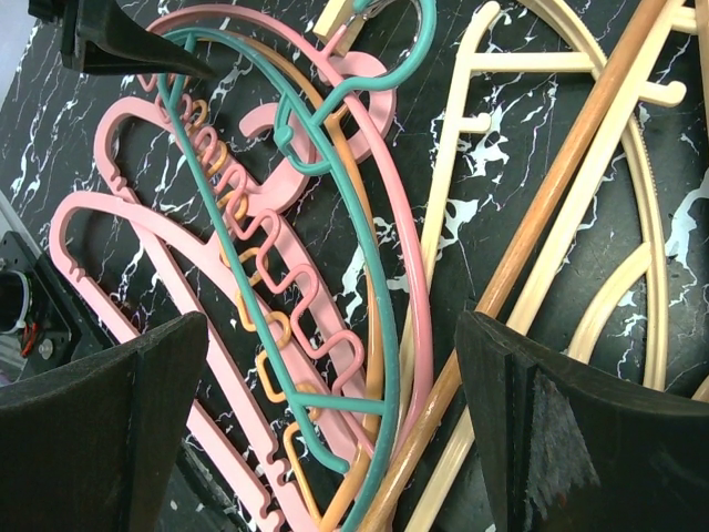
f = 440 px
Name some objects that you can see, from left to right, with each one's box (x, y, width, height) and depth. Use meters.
1. pink plastic hanger: [65, 93, 329, 437], 0.276 m
2. pink plastic hanger: [148, 4, 285, 437], 0.215 m
3. teal plastic hanger: [158, 0, 277, 532], 0.206 m
4. brown plastic hanger: [238, 35, 145, 497], 0.226 m
5. cream plastic hanger: [362, 4, 320, 526], 0.205 m
6. cream plastic hanger: [400, 2, 286, 409], 0.223 m
7. cream plastic hanger: [408, 2, 277, 529], 0.189 m

